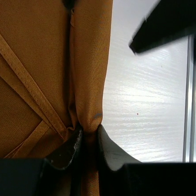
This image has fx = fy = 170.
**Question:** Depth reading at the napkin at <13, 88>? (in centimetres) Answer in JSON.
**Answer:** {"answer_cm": 12}

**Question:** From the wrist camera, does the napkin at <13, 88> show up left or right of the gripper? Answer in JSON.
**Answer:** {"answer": "left"}

